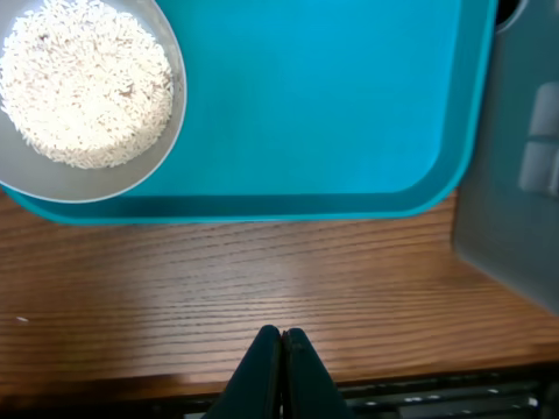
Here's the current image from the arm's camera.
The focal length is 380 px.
Which of the two, the pale grey-green bowl at pixel (61,186) or the bare wooden table at pixel (119,303), is further from the camera?
As for the pale grey-green bowl at pixel (61,186) and the bare wooden table at pixel (119,303), the farther away is the bare wooden table.
Give the depth of the teal tray at pixel (317,105) relative to the camera. No need to be exact.
By my estimate, the teal tray at pixel (317,105) is 24 cm from the camera.
Camera-to-surface at (391,345) range? No need to be exact.
The distance between the lens and the surface at (391,345) is 31 cm.
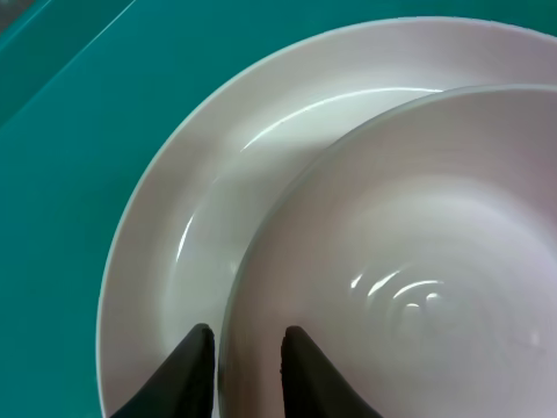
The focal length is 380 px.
Give the depth of the surface at (80,115) relative to the camera. No need to be exact.
By my estimate, the surface at (80,115) is 14 cm from the camera.
Camera-to-white-pink bowl at pixel (435,267) range? No need to be exact.
The distance between the lens and the white-pink bowl at pixel (435,267) is 12 cm.
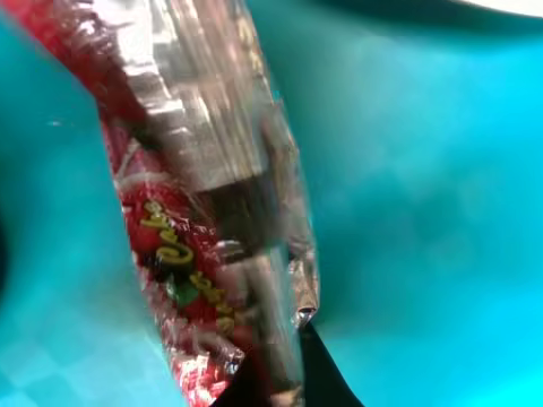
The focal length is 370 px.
Give the depth of the surface at (425,188) relative to the camera. No need to be exact.
By my estimate, the surface at (425,188) is 9 cm from the camera.
Camera-to-surface at (14,282) range? No need to be exact.
The distance between the lens and the surface at (14,282) is 9 cm.
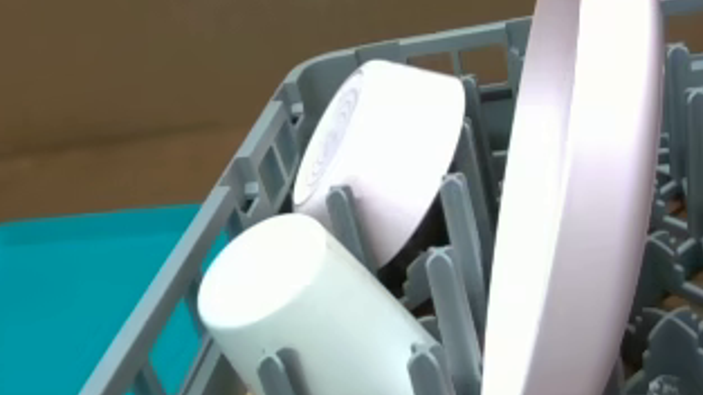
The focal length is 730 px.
Give the depth of the surface at (317,241) relative to the camera. No need to be exact.
By my estimate, the surface at (317,241) is 27 cm from the camera.
Camera-to-surface at (598,380) range? No need to be exact.
The distance between the lens and the surface at (598,380) is 18 cm.
